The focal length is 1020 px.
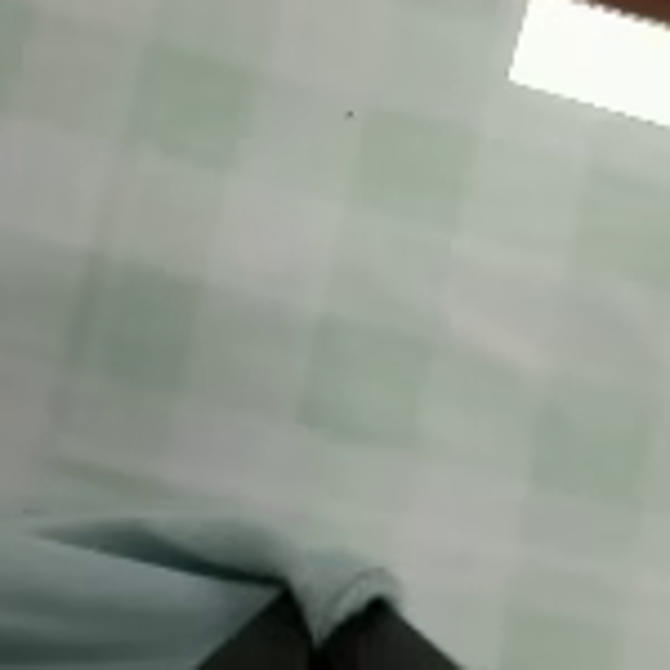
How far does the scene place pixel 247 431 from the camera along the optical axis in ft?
1.122

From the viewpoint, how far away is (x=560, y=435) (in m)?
0.358

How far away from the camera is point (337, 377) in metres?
0.352

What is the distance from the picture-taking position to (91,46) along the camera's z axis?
37.1 cm

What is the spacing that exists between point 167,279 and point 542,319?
0.133 m

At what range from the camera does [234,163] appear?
367 mm

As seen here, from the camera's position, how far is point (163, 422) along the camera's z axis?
339 millimetres

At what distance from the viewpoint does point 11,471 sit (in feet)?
1.081

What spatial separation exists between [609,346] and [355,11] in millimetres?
155

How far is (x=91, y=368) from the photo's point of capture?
0.341 m

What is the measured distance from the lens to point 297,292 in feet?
1.174

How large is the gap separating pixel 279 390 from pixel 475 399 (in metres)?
0.069

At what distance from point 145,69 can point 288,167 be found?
2.44 inches

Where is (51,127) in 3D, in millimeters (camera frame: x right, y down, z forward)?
(-99, -72, 361)

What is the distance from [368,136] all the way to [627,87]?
0.103 m

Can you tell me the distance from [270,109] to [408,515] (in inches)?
6.04

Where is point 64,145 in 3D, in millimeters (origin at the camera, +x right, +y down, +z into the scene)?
(-94, -66, 360)

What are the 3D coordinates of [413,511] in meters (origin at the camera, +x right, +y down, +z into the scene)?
(0.026, 0.060, 0.343)
